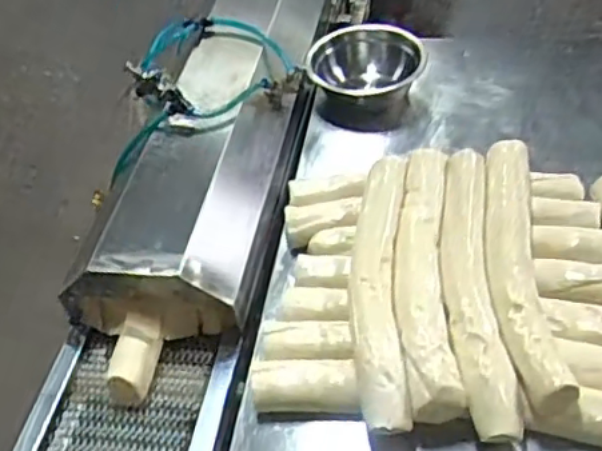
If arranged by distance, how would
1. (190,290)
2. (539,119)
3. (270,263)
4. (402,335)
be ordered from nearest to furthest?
(402,335) < (190,290) < (270,263) < (539,119)

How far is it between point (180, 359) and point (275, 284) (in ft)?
0.47

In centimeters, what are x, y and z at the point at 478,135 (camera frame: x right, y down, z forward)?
(24.7, -12.6, 103.8)

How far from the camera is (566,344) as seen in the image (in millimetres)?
738

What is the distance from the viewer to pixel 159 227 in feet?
2.77

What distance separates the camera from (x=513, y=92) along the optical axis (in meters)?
1.11

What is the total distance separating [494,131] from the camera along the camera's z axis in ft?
3.43

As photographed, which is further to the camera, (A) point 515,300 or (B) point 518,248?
(B) point 518,248

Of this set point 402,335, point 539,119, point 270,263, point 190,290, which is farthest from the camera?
point 539,119

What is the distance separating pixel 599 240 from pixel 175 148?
1.682 ft

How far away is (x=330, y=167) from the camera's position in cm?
98.3

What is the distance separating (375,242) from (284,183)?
185 millimetres

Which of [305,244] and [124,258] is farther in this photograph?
[305,244]

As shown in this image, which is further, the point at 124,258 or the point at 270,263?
the point at 270,263

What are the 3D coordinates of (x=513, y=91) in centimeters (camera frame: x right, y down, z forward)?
(31.7, -20.0, 111.2)

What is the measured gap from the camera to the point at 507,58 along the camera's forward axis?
1.22 meters

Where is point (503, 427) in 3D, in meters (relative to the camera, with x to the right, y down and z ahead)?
(0.183, 0.182, 0.670)

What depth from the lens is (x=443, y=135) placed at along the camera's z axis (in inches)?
40.75

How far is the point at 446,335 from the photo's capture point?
732 millimetres

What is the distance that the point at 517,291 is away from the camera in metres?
0.73

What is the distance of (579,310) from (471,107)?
41.9cm

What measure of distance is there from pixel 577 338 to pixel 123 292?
0.48 meters

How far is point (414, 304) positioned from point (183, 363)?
0.870 feet
